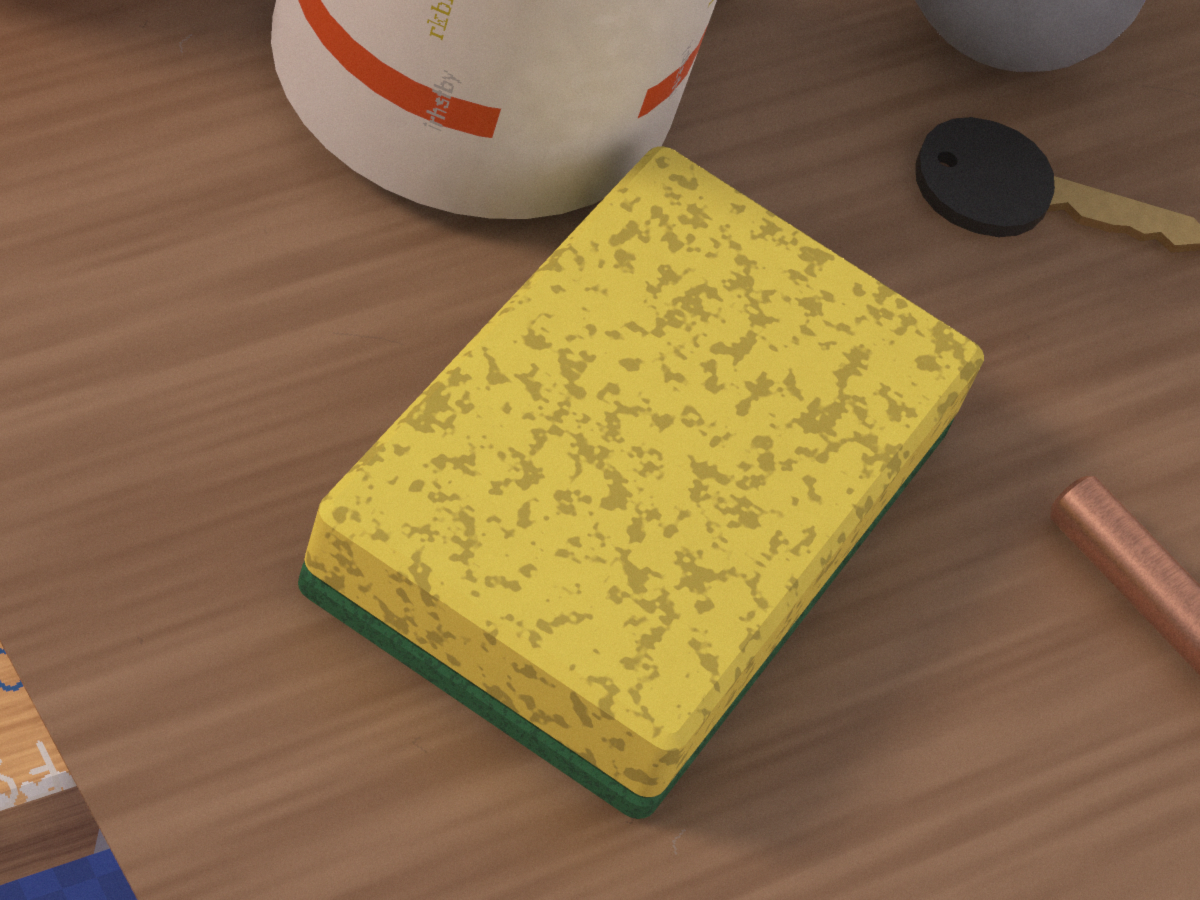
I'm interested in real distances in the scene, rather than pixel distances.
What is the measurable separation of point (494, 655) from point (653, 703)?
0.089ft

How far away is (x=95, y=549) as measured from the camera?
0.59m

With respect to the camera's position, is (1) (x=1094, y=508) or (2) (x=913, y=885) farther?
(1) (x=1094, y=508)

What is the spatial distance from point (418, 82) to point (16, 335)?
8.2 centimetres

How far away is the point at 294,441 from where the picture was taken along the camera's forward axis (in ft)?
2.00

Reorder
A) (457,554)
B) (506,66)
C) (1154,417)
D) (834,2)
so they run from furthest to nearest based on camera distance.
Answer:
(834,2), (1154,417), (506,66), (457,554)

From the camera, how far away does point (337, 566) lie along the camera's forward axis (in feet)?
1.91

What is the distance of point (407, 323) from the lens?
63.2 cm

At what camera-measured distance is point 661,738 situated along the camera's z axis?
0.56 m

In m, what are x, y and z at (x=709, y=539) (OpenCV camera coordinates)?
(0.018, 0.015, 0.588)

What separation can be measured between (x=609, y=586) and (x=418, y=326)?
0.08m

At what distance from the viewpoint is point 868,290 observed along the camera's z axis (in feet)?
2.06

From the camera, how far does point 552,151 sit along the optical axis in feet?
2.07

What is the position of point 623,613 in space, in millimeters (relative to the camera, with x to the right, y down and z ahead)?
(4, 26, 575)

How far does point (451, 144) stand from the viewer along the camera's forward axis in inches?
24.73

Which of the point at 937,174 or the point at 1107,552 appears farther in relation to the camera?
the point at 937,174

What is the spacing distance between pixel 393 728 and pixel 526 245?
0.11 meters

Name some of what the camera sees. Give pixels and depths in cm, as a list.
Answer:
- key (1026, 188): 68.2 cm
